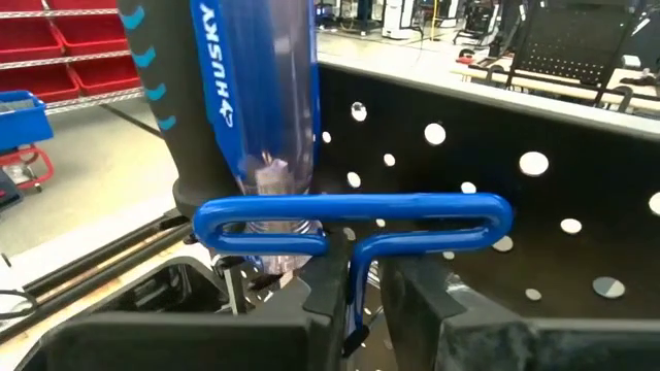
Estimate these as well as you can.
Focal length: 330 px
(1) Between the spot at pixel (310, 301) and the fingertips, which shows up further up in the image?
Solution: The fingertips
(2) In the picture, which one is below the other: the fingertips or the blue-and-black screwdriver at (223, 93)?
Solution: The fingertips
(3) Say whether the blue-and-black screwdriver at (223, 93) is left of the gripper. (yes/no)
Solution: Yes
